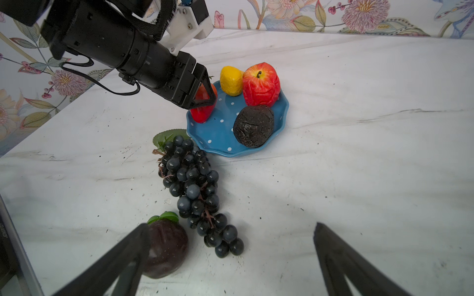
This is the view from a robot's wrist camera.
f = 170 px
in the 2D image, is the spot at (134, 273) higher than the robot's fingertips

no

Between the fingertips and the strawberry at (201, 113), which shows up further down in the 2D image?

the fingertips

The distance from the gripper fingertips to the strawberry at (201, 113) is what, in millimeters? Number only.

248

